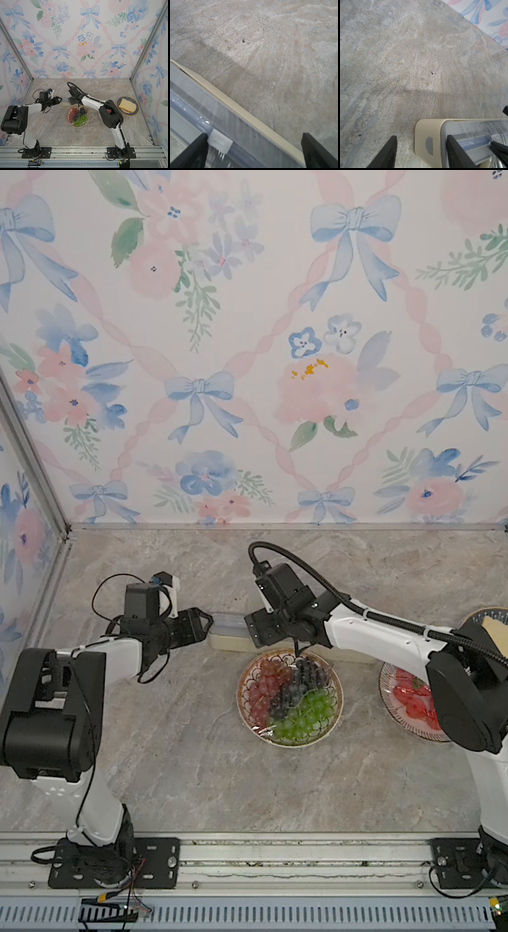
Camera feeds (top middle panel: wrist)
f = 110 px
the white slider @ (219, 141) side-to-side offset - left: 3.5 centimeters
